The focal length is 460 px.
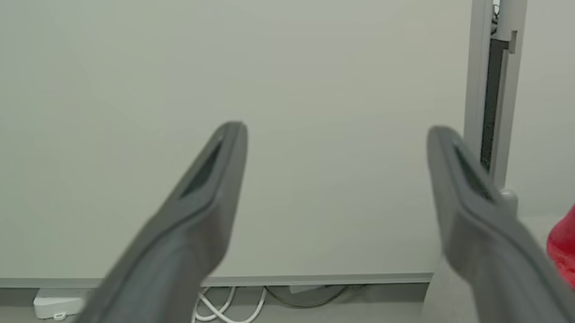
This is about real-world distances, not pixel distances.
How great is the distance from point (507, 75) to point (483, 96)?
1.83 inches

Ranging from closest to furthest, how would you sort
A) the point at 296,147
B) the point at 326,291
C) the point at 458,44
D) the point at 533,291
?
the point at 533,291 < the point at 458,44 < the point at 296,147 < the point at 326,291

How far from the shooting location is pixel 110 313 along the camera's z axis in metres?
0.068

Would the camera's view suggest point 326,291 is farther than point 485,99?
Yes

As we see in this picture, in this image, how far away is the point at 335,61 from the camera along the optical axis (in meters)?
0.662

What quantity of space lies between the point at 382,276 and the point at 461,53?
410 millimetres

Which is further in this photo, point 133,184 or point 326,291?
point 326,291

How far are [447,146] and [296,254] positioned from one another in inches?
28.99

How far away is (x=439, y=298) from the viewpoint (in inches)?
17.79

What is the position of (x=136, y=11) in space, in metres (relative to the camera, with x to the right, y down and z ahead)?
(-0.217, -0.215, 0.665)

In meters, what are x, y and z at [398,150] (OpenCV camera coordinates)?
(0.173, -0.017, 0.711)

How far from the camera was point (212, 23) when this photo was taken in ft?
2.163

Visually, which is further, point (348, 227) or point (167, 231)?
point (348, 227)

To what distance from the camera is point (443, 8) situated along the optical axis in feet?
2.007

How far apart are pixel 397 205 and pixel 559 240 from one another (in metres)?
0.404

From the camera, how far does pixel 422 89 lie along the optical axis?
66.5cm

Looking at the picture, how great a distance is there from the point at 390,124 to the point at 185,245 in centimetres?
64.3

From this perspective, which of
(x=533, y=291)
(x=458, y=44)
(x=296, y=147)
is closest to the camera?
(x=533, y=291)

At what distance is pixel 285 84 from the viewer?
68.6 cm

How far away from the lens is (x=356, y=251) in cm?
79.8

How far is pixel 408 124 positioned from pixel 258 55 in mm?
251

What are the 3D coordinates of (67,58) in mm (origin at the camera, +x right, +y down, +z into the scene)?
(-326, -154, 707)

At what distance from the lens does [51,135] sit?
2.509 feet
